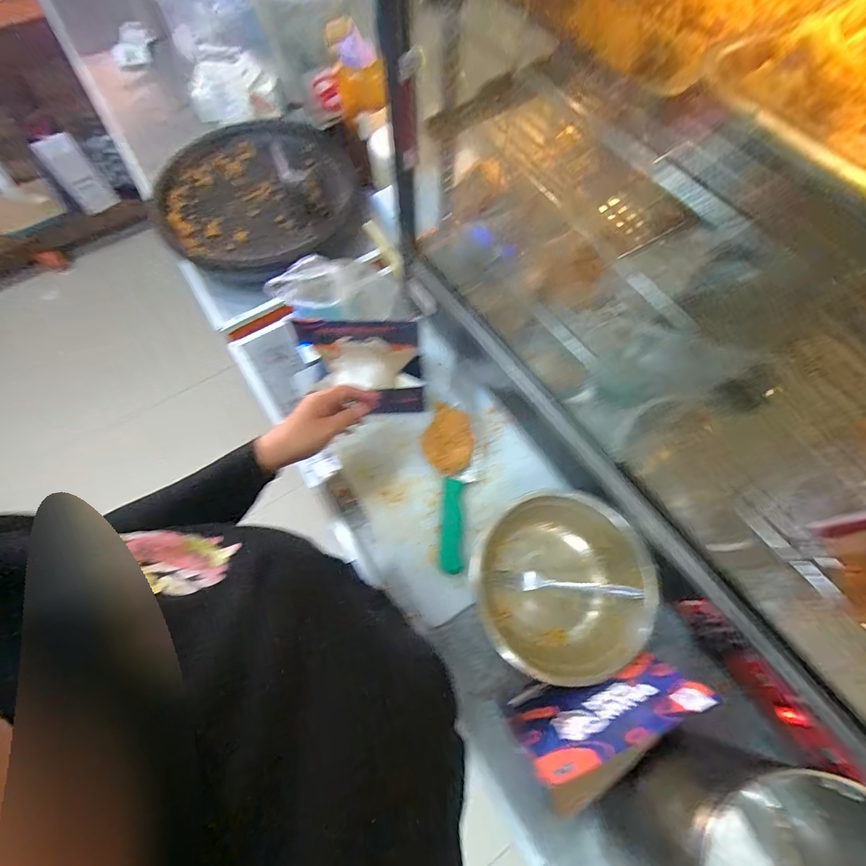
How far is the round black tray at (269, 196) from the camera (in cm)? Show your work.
Edges: (151, 198), (364, 198)
Actual size ≈ 39.8 cm
Apparent size = 364 - 151 = 213 px
Focal length ≈ 420 px
Distance = focal length × actual size / apparent size = 420 × 39.8 / 213 = 78.5 cm
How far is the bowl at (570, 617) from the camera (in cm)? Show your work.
Edges: (564, 491), (566, 687)
Actual size ≈ 24.8 cm
Apparent size = √((566 - 564)² + (687 - 491)²) = 196 px
Distance = focal length × actual size / apparent size = 420 × 24.8 / 196 = 53.1 cm
